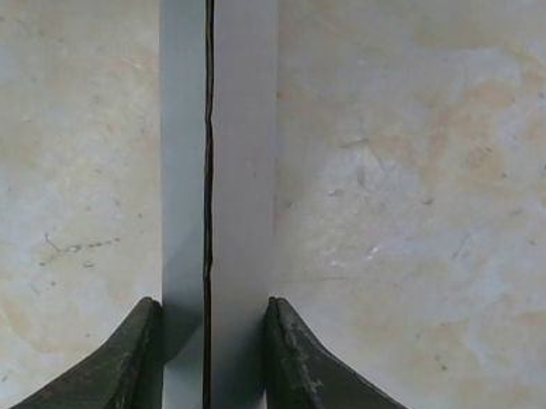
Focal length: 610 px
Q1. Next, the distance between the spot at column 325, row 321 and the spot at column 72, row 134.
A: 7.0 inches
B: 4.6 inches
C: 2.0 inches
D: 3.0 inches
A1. B: 4.6 inches

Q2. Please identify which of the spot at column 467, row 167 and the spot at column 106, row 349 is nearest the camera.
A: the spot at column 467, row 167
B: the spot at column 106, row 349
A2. B: the spot at column 106, row 349

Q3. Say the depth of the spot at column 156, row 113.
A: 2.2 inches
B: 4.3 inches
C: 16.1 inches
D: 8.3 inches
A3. D: 8.3 inches

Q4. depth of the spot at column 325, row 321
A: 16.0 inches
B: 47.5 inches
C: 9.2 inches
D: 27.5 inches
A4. C: 9.2 inches

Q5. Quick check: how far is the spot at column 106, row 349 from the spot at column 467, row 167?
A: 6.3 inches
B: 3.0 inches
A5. A: 6.3 inches

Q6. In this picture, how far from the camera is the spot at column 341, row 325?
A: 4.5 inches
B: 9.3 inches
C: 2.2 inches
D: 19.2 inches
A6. B: 9.3 inches

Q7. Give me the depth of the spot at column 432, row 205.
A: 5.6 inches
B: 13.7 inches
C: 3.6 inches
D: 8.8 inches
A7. D: 8.8 inches

